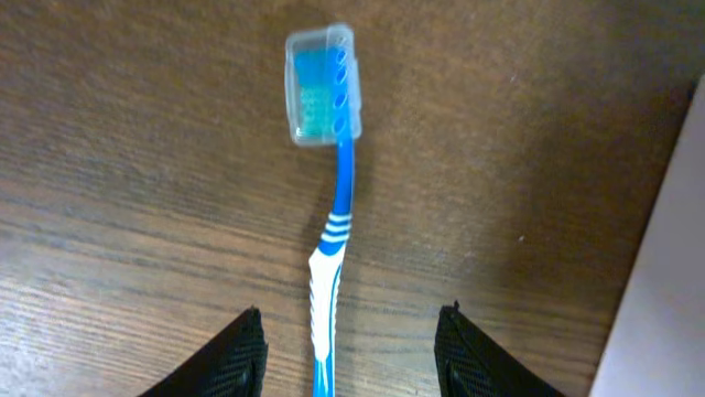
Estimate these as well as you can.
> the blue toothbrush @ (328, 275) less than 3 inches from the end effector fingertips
yes
